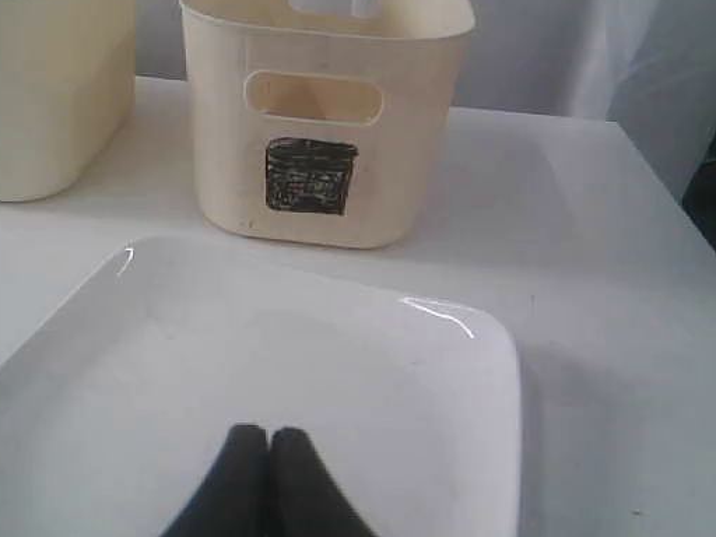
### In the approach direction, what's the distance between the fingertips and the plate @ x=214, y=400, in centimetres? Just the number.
21.2

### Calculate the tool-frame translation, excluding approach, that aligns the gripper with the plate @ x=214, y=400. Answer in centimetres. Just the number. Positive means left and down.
[+2.5, +10.5]

